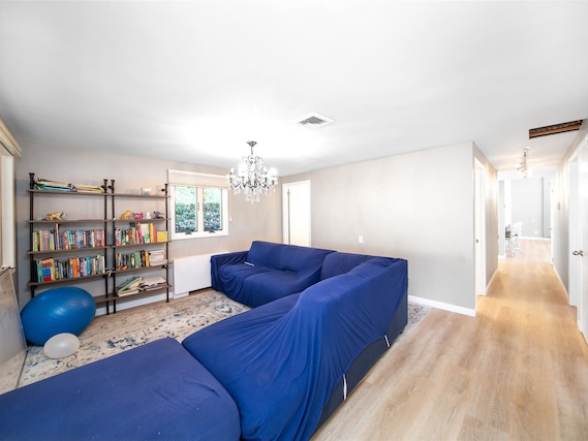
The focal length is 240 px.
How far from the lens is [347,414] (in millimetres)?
1657

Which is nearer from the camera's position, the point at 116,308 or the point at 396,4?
the point at 396,4

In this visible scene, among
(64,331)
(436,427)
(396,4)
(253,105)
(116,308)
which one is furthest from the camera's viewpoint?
(116,308)

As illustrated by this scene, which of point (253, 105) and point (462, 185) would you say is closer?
point (253, 105)

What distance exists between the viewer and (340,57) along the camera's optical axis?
1.48 metres

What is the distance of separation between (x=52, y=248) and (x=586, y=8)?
5156mm

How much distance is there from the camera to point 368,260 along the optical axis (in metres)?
2.88

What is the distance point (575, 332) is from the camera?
2542mm

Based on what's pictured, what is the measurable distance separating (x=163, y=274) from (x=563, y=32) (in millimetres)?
5175

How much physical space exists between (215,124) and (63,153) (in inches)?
96.6

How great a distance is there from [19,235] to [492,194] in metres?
7.66

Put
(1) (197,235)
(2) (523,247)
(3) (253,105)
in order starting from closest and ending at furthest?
(3) (253,105) → (1) (197,235) → (2) (523,247)

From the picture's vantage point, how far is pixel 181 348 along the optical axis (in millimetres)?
1671

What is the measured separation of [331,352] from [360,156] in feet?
10.6

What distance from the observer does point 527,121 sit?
2437mm

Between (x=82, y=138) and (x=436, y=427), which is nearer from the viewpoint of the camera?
(x=436, y=427)

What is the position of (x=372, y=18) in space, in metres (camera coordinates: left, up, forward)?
(-0.40, 1.03, 1.18)

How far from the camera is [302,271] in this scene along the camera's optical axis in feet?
12.0

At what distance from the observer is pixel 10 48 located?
1.45 meters

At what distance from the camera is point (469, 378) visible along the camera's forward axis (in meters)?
1.93

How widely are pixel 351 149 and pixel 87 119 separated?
3.16 m

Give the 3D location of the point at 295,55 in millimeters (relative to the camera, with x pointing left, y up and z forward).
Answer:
(-11, 1034, 1471)

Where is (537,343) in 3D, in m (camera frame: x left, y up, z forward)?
(-2.60, -1.31, 2.38)
